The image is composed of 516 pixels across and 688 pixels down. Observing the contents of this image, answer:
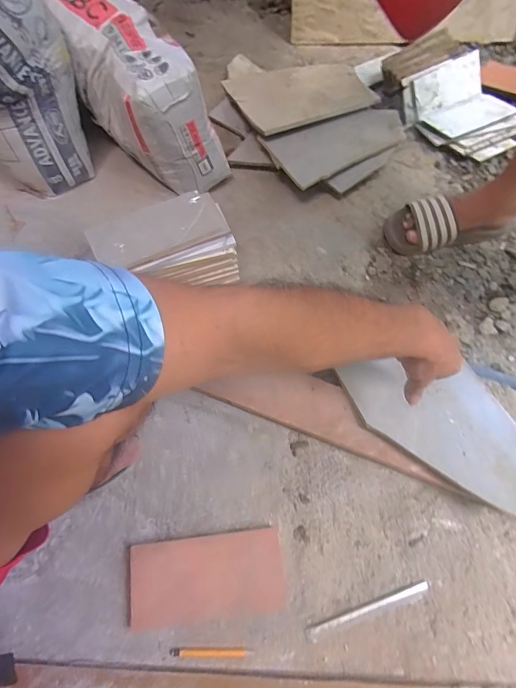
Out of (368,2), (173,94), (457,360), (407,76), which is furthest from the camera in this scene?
(368,2)

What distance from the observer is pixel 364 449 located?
1.996 ft

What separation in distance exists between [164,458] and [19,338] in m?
0.466

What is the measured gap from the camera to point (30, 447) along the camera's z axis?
0.243 meters

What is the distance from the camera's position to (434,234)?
31.87 inches

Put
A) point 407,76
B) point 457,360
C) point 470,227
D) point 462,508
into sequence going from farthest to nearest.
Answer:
point 407,76, point 470,227, point 462,508, point 457,360

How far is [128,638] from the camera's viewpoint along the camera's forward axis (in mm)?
525

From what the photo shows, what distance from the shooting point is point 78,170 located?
0.849 meters

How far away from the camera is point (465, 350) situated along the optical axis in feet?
2.399

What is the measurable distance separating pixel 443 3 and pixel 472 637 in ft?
2.940

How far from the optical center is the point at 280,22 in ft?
3.851

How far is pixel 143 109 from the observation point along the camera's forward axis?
683 mm

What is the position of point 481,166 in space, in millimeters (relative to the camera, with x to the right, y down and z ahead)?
(517, -410, 934)

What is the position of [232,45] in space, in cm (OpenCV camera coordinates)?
(-7.1, -83.4, 112.6)

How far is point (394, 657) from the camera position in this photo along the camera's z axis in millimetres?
522

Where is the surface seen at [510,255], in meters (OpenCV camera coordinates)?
(0.517, -0.181, 0.827)

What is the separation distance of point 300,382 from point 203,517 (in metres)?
0.247

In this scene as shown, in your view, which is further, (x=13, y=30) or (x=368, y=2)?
(x=368, y=2)

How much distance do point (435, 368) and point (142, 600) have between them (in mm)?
479

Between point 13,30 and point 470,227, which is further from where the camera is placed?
point 470,227

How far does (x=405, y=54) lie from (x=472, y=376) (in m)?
0.792

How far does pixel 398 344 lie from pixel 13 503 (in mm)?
342

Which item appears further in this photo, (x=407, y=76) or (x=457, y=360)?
(x=407, y=76)
